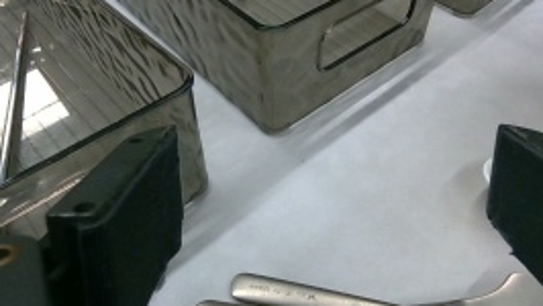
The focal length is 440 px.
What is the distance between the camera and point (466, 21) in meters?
0.33

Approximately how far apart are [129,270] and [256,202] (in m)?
0.15

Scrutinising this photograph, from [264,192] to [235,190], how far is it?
0.01 m

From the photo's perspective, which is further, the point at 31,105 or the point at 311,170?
the point at 31,105

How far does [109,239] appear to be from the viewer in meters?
0.07

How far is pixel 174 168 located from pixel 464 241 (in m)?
0.17

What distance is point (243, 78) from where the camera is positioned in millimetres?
242

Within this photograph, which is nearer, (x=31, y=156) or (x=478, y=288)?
(x=478, y=288)

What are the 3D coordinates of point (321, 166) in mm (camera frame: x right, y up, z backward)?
(28, -7, -245)

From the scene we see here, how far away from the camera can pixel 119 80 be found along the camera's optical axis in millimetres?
269

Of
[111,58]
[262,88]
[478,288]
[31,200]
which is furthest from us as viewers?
[111,58]

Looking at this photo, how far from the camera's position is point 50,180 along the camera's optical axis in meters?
0.16

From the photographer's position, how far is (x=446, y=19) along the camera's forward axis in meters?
0.33

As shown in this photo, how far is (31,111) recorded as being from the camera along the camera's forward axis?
0.27 metres

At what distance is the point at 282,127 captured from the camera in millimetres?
257

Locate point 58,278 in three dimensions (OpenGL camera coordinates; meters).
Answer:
(-0.031, -0.018, -0.068)

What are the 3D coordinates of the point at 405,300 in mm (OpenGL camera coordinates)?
(59, -65, -197)

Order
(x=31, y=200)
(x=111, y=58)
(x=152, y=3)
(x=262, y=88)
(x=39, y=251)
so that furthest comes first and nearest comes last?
(x=152, y=3)
(x=111, y=58)
(x=262, y=88)
(x=31, y=200)
(x=39, y=251)

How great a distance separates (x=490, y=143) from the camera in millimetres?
251

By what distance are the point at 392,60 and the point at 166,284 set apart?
201 millimetres

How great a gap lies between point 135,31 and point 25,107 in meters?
0.12

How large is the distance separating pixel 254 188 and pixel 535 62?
0.22m

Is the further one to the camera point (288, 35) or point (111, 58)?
point (111, 58)
